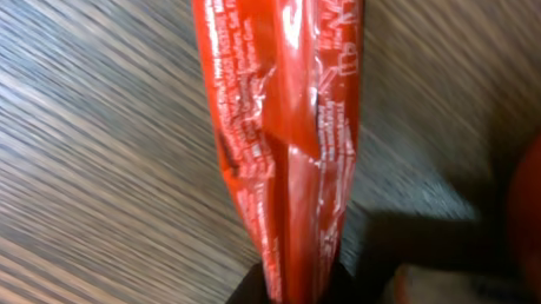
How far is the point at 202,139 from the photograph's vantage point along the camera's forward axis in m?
0.084

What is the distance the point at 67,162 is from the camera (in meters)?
0.088

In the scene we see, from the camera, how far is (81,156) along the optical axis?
0.087 m

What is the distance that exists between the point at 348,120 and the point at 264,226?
2.5 cm

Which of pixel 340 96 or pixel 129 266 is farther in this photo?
pixel 129 266

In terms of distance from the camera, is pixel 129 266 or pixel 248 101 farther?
pixel 129 266

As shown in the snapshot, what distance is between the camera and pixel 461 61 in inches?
3.00

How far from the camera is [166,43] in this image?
0.076m

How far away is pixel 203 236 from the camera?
3.78 inches

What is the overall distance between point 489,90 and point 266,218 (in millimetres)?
54

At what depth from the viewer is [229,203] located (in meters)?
0.091

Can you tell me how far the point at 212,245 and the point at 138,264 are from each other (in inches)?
0.79

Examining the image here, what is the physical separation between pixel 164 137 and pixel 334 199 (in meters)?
0.039

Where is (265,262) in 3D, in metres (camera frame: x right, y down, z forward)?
(-0.001, 0.021, 0.074)

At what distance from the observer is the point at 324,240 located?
7.3cm

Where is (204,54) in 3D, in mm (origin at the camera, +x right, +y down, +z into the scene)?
(-12, -17, 69)

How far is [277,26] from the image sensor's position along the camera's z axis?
0.063 metres

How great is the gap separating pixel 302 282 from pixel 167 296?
0.049 metres

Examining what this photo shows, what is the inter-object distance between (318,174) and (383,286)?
0.049 metres

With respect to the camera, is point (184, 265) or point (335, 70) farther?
point (184, 265)

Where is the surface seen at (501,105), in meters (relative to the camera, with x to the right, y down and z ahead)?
(0.050, -0.010, 0.079)
